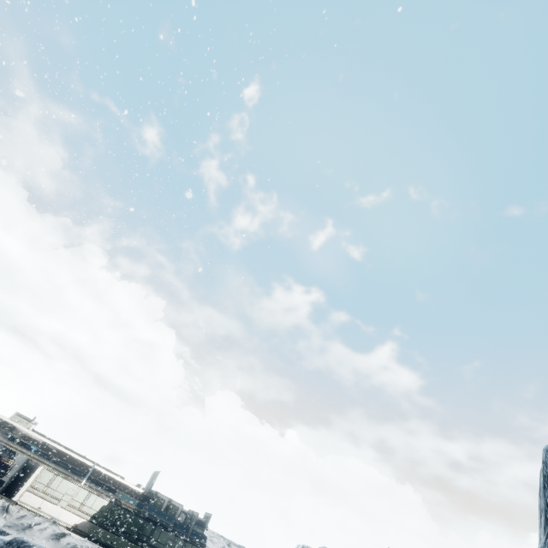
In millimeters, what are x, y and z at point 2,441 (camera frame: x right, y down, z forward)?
(-25130, 15474, 25328)

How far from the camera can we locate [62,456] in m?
28.1

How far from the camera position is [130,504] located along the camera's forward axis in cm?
2767

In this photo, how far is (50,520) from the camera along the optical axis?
74.4 feet

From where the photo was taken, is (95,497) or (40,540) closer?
(40,540)

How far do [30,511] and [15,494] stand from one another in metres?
1.97

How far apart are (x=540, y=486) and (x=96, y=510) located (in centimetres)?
3584

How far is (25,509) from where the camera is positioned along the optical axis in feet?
78.0

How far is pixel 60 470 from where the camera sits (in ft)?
86.3

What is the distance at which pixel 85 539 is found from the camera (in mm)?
24453

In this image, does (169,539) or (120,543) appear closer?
(120,543)

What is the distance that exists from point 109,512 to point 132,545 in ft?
12.1

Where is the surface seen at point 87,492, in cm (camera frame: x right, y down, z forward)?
(-1777, 2087, 2614)

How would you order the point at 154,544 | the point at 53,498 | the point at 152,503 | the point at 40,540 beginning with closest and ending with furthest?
the point at 40,540, the point at 53,498, the point at 154,544, the point at 152,503

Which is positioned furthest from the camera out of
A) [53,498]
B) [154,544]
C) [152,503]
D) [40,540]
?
[152,503]

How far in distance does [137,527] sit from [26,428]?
610 inches

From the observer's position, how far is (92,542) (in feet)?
81.2

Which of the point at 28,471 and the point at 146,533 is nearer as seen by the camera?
the point at 28,471

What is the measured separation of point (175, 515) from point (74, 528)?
376 inches

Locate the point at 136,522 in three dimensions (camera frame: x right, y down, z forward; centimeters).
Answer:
(-1344, 2433, 2680)

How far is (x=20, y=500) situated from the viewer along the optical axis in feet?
78.3

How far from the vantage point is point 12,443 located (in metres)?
25.7

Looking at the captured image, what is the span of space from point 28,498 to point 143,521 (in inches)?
406
